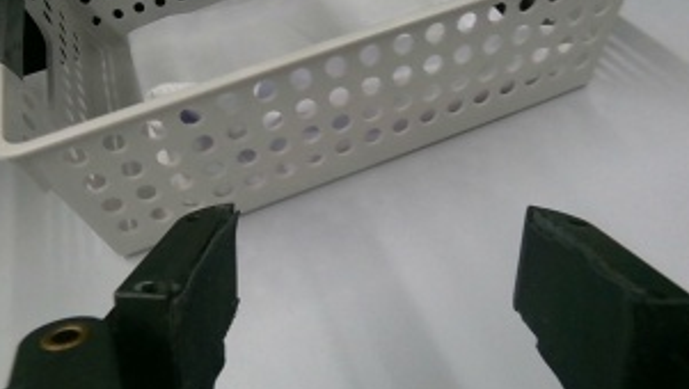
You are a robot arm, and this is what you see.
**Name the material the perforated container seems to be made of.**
Plastic

**How far away does the basket seen at (303, 122) sit from the point where this was shot?**
8.5 in

**Quick one: point (60, 172) nearer the lens than point (424, 266)? Answer yes or no.**
yes

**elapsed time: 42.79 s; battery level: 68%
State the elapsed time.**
42.79 s

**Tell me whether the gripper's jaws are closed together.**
No, they're apart.

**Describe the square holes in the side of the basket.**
The holes in the basket's side are round, not square.

